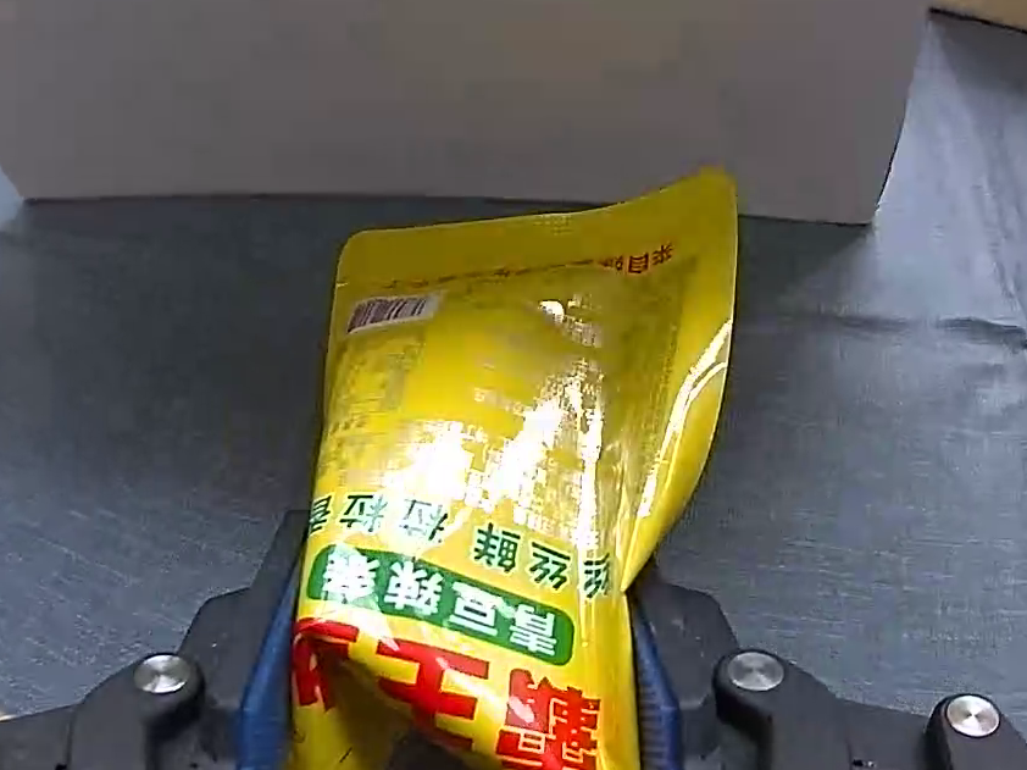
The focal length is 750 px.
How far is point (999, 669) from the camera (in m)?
0.104
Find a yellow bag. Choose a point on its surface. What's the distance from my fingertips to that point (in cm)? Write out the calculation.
Where the fingertips would meet: at (458, 543), depth ~ 12.9 cm
Yellow bag: at (527, 471), depth ~ 10.7 cm
Forward = object depth - fingertip depth = 10.7 - 12.9 = -2.2 cm
Right of the fingertips ~ 1.0 cm
Down from the fingertips ~ -1.7 cm
Total distance = sqrt(forward**2 + right**2 + down**2) = sqrt((-2.2)**2 + 1.0**2 + (-1.7)**2) = 3.0 cm
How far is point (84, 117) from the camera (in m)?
0.203
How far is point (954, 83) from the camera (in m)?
0.200
